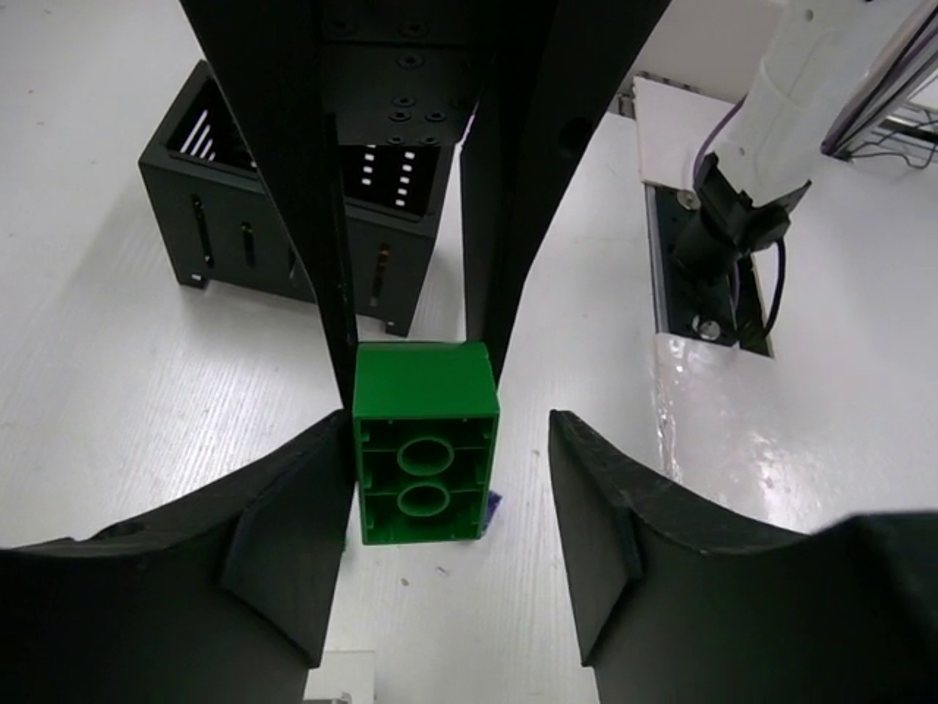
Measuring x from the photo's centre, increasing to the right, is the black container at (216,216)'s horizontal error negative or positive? negative
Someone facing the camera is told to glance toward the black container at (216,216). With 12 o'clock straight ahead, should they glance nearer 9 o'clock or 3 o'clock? 3 o'clock
